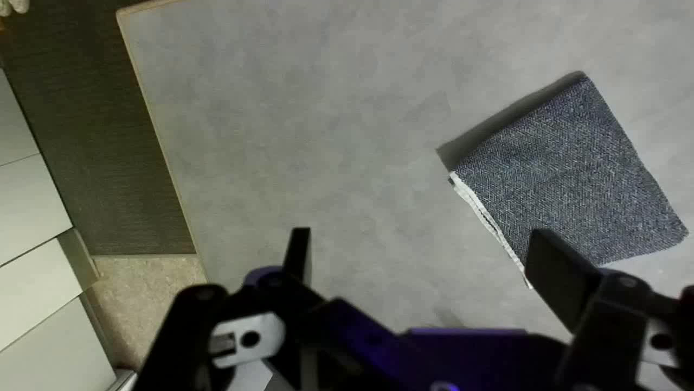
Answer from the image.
As the crow flies, the towel at column 574, row 174 to the point at column 165, row 32 is 64.6cm.
From the point at column 656, row 109 to the point at column 309, row 290 it is 59.1cm.
In this image, the depth of the towel at column 574, row 174 is roughly 53.7cm.
As the crow flies, the point at column 71, row 62 to the point at column 371, row 144 is 147.8cm.
As the crow flies, the point at column 572, row 65 to the point at column 207, row 198 is 62.0cm.
